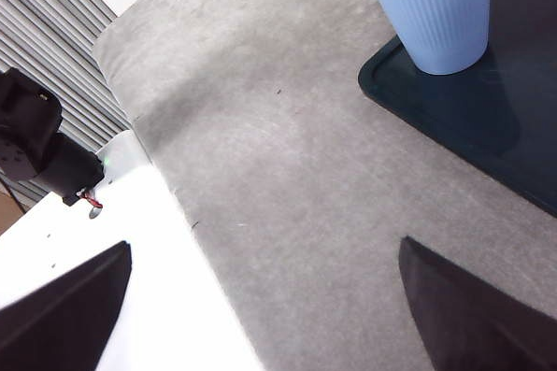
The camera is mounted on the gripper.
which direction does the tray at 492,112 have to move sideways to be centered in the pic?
left
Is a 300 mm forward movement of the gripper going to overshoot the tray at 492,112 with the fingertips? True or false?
True
